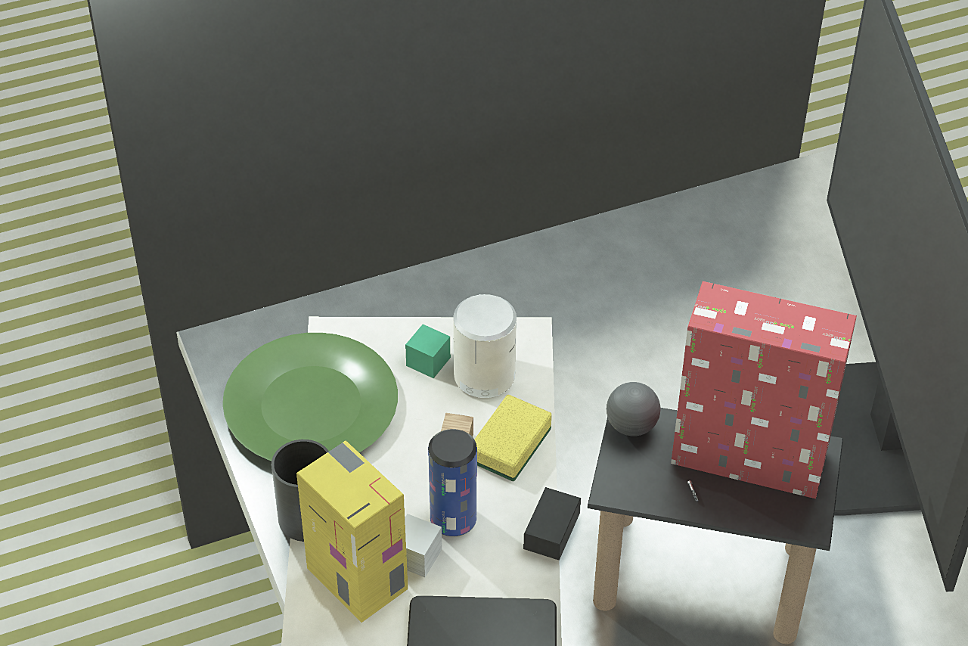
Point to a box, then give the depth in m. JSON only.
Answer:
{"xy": [760, 388], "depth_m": 1.864}

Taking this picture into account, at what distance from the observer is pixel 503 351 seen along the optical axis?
223.6cm

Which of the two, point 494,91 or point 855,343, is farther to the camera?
point 494,91

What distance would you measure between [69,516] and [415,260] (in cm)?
74.4

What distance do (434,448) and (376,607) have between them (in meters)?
0.19

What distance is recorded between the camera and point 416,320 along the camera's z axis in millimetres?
2377

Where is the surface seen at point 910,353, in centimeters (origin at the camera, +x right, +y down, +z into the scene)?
(45.7, 3.3, 204.7)

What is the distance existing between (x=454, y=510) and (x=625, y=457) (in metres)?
0.23

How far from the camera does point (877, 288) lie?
216.1 centimetres

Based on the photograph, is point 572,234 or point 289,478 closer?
point 289,478

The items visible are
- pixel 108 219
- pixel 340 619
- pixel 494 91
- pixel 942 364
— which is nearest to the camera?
pixel 942 364

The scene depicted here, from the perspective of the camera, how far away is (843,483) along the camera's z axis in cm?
219.6

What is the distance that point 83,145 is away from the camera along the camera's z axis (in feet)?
11.72

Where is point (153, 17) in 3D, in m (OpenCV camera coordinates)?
(-0.384, -0.354, 2.219)

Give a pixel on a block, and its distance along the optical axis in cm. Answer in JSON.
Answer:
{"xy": [428, 351], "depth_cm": 229.0}

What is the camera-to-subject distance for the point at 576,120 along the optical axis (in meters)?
2.61

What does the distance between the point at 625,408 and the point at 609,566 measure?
0.582 feet

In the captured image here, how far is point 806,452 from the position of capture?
1.91 metres

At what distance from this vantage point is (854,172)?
7.316 feet
